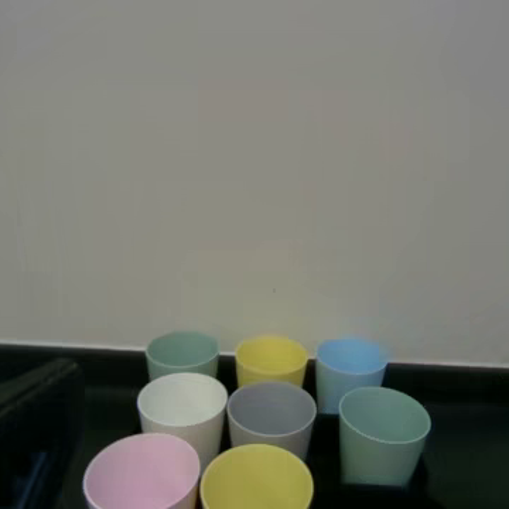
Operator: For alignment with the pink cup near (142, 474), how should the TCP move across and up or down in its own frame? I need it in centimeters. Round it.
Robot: 11 centimeters to the left; 22 centimeters down.
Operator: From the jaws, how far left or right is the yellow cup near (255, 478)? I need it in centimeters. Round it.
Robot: 3 centimeters to the left.
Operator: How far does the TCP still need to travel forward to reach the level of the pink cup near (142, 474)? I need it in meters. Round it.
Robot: 0.15 meters.
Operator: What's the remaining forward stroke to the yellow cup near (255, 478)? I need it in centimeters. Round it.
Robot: 15 centimeters.
